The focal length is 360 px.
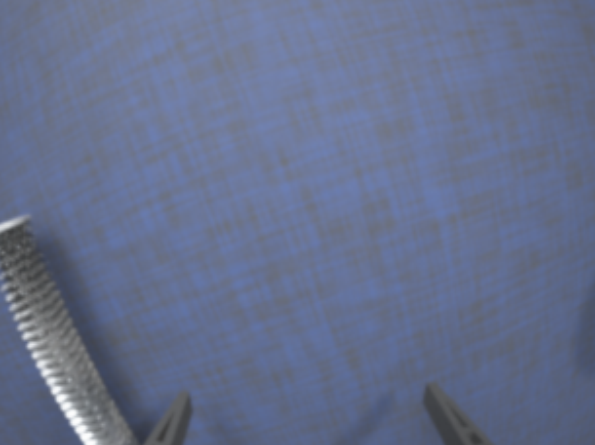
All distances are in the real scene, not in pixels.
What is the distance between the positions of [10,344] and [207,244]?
0.341ft

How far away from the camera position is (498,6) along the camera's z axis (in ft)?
0.351

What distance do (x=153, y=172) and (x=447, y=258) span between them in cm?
10.5

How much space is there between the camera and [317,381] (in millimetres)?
126

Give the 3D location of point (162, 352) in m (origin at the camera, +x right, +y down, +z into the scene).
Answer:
(-0.049, 0.047, 0.120)

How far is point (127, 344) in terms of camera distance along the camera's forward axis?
4.67 inches

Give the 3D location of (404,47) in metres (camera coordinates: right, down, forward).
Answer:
(0.036, -0.059, 0.108)

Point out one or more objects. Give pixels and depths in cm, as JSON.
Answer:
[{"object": "bolt", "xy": [63, 352], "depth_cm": 9.6}]

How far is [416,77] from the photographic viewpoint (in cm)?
11.0

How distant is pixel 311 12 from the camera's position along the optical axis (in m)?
0.104

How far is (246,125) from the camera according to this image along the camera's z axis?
109mm

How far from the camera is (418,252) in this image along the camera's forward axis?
0.120 meters

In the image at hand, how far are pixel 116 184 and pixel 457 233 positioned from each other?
0.387 ft

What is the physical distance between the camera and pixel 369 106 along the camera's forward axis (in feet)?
0.364

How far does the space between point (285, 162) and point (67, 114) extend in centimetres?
7.7
